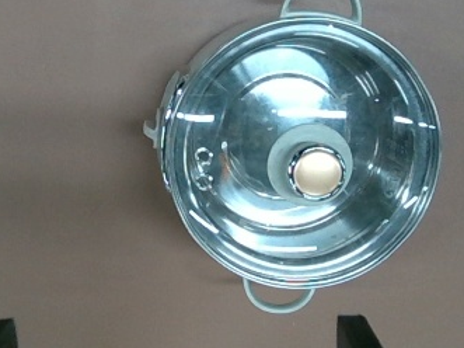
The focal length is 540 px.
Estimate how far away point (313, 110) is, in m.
0.563
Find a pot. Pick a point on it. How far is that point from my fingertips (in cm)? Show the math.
Where the fingertips would meet: at (178, 326), depth ≈ 16.4 cm
Pot: at (296, 134), depth ≈ 43.4 cm
Forward = object depth − fingertip depth = 43.4 − 16.4 = 27.0 cm
Right of the fingertips ≈ 7.7 cm
Down from the fingertips ≈ -5.5 cm
Straight-line distance = √(forward² + right² + down²) = √(27.0² + 7.7² + (-5.5)²) = 28.6 cm
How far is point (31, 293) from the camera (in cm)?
61.2
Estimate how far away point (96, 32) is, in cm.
57.2
